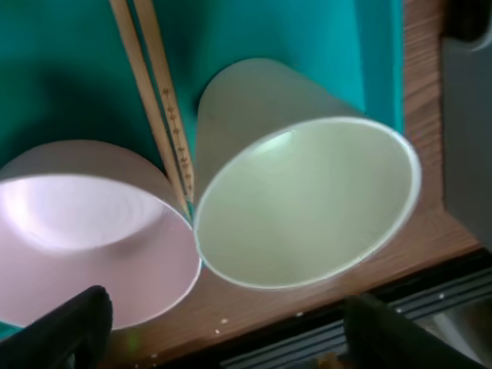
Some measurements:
Which side, right or left, should the arm veer to deliberately nudge the chopsticks at (161, 113)?
Left.
To reach the chopsticks at (161, 113) from the image centre, should the gripper move towards or away from the image's left edge?
Towards.
